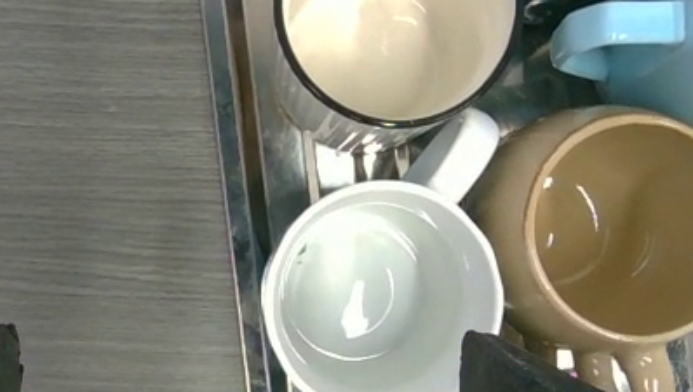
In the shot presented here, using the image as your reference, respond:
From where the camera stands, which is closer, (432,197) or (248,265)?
(432,197)

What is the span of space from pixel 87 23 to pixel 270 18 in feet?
0.29

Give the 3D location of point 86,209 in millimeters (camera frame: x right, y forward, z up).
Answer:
(-126, 351, -7)

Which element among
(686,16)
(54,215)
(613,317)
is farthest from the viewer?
(54,215)

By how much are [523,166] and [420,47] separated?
0.340 ft

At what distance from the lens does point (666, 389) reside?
0.988 ft

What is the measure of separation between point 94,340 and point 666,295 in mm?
249

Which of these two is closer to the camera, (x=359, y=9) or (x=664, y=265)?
(x=664, y=265)

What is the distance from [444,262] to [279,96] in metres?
0.11

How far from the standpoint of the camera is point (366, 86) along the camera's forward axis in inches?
14.52

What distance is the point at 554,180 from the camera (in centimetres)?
34.8

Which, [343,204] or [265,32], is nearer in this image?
[343,204]

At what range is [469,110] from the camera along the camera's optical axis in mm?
300

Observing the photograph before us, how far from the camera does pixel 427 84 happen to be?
365mm

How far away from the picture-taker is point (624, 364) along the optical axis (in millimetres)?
297

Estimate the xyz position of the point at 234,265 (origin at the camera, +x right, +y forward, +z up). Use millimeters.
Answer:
(-55, 356, -33)

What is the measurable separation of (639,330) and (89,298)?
23.9 centimetres

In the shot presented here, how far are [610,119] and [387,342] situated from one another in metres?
0.14

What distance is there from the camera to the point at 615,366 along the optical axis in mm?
300

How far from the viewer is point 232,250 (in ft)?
1.17

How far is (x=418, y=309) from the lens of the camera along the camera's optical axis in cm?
35.3

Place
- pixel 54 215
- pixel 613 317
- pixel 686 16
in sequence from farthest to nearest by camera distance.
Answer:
pixel 54 215 > pixel 613 317 > pixel 686 16

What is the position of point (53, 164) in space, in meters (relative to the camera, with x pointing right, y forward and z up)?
(-0.142, 0.350, 0.015)
